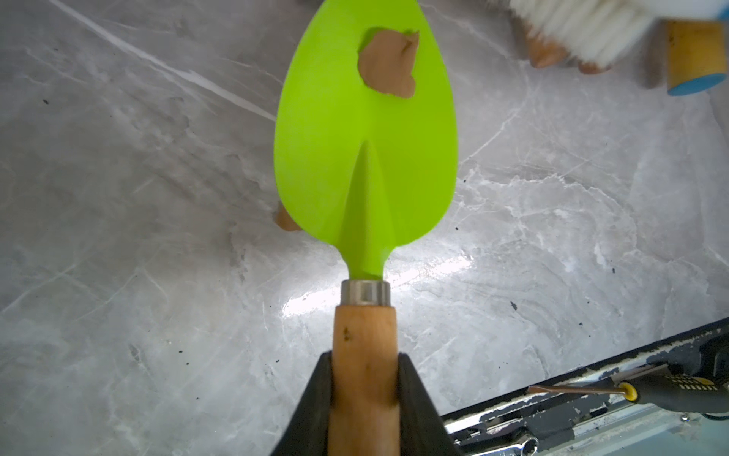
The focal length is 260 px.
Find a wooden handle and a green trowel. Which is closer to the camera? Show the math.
Wooden handle: pixel (365, 407), depth ≈ 7.2 cm
Green trowel: pixel (365, 155), depth ≈ 9.6 cm
Compare the depths: 7.2 < 9.6
Answer: wooden handle
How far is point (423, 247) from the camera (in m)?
0.19
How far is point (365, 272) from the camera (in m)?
0.09
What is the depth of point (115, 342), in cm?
16.2
